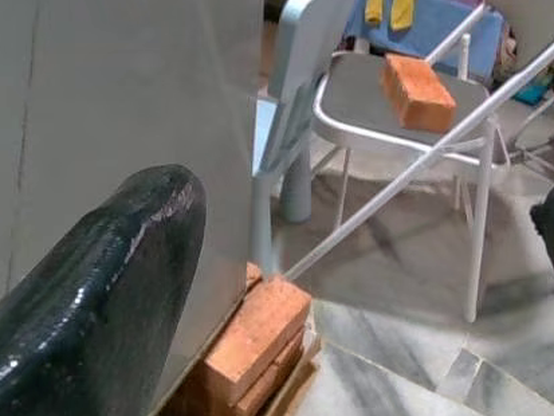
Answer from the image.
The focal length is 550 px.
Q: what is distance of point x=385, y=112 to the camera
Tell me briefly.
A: In this image, the depth of point x=385, y=112 is roughly 100.5 cm.
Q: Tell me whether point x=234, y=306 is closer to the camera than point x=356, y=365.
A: yes
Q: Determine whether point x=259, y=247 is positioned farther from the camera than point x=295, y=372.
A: yes
